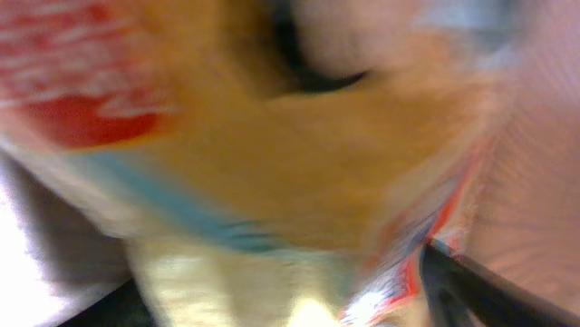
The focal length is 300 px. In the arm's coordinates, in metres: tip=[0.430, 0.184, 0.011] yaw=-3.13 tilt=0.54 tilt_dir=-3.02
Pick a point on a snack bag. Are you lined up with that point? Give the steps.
Snack bag: pixel (121, 85)
Going straight down, the gripper lands at: (260, 239)
Gap right in the image ≈ -0.035 m
Gap up in the image ≈ 0.058 m
Image right, in the arm's axes = (cos(yaw), sin(yaw)) = (cos(-3.13), sin(-3.13)) = (-1.000, -0.012)
Image up, in the arm's axes = (-sin(yaw), cos(yaw)) = (0.012, -1.000)
Move = gap right * image right + gap up * image up = -0.035 * (-1.000, -0.012) + 0.058 * (0.012, -1.000) = (0.036, -0.058) m
New position = tip + move = (0.430, 0.184) + (0.036, -0.058) = (0.466, 0.126) m
Distance to move = sqrt(0.036^2 + (-0.058)^2) = 0.068 m
Lined up (within 0.02 m)? 0.068 >= 0.02, so no
